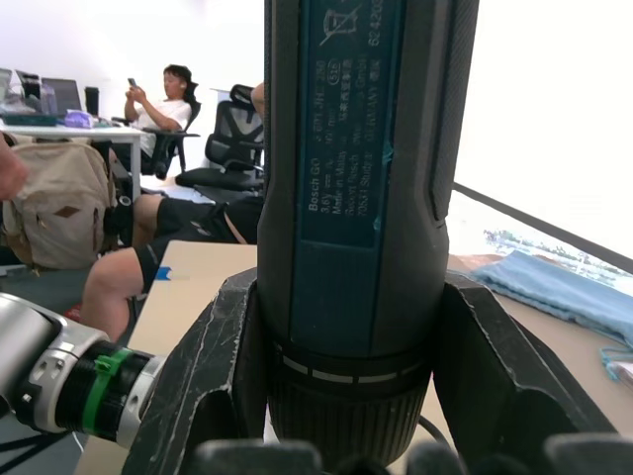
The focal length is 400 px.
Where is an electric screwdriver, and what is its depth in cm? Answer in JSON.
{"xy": [368, 74], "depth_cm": 5.8}
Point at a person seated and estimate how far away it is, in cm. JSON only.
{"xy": [124, 274], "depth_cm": 107.2}
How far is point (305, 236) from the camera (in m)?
0.07
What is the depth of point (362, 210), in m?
0.06
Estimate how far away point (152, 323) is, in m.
0.44
